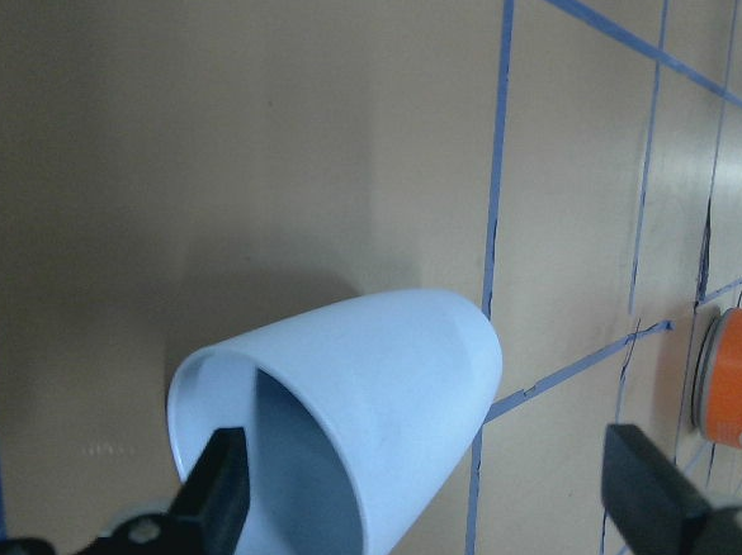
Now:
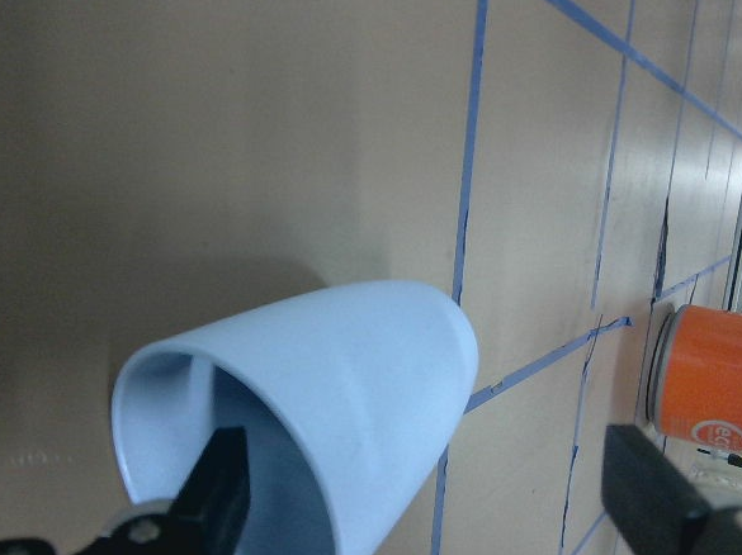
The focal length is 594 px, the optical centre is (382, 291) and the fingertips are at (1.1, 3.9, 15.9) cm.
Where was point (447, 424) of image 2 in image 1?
[469, 424]
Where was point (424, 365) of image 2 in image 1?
[446, 367]
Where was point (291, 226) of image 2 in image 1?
[324, 239]
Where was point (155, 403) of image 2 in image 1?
[206, 403]
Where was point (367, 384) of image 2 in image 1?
[392, 386]
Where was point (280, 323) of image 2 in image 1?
[315, 331]
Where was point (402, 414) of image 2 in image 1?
[426, 414]
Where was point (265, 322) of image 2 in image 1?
[301, 330]
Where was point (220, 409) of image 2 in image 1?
[263, 408]
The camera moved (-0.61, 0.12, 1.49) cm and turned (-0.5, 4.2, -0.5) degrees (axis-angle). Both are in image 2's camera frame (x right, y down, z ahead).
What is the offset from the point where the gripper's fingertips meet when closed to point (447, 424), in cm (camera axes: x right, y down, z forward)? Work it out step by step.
In image 1: (469, 424)
Lens distortion: small
With the camera's turn undone = (469, 424) rotated by (0.5, -4.2, 0.5) degrees = (424, 418)
Parallax in x = 424 − 447 = -23 px
Pixels from centre = 424 − 382 = 42 px
Depth = (focal length × move right − pixels from centre × move ahead) / parallax = (594 × (-0.61) − 42 × 1.49) / (-23) = (-362.34 − 62.58) / (-23) = -424.92 / (-23) = 18.5 cm
Right of the camera = (x − centre x) × depth / focal length = (447 − 382) × 18.5 / 594 = 2.0 cm
Down from the camera = (y − centre y) × depth / focal length = (424 − 291) × 18.5 / 594 = 4.1 cm
From the fingertips = (right, down, depth) − fingertips = (2.0, 4.1, 18.5) − (1.1, 3.9, 15.9) = (0.9, 0.2, 2.6) cm
If I closed now, would that point be between the fingertips? no
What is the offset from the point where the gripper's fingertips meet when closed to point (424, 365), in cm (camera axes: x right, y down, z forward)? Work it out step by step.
In image 1: (446, 367)
Lens distortion: small
With the camera's turn undone = (446, 367) rotated by (0.5, -4.2, 0.5) degrees = (402, 362)
Parallax in x = 402 − 424 = -22 px
Pixels from centre = 402 − 382 = 20 px
Depth = (focal length × move right − pixels from centre × move ahead) / parallax = (594 × (-0.61) − 20 × 1.49) / (-22) = (-362.34 − 29.8) / (-22) = -392.14 / (-22) = 17.8 cm
Right of the camera = (x − centre x) × depth / focal length = (424 − 382) × 17.8 / 594 = 1.3 cm
Down from the camera = (y − centre y) × depth / focal length = (365 − 291) × 17.8 / 594 = 2.2 cm
From the fingertips = (right, down, depth) − fingertips = (1.3, 2.2, 17.8) − (1.1, 3.9, 15.9) = (0.2, -1.7, 1.9) cm
If I closed now, would that point be between the fingertips? no
